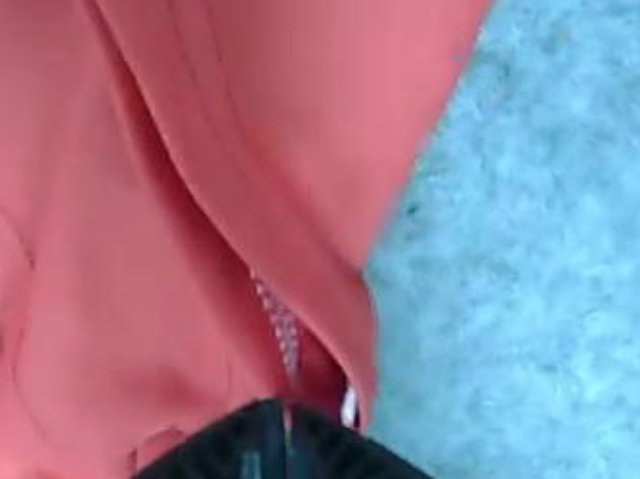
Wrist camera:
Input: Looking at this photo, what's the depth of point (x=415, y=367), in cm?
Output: 19.3cm
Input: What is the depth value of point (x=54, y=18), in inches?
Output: 5.9in
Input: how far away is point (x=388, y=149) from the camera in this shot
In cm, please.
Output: 15.9cm
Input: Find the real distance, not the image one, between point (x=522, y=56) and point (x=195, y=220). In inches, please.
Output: 2.7in
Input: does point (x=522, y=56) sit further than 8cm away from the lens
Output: yes
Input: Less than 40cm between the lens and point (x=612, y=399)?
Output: yes
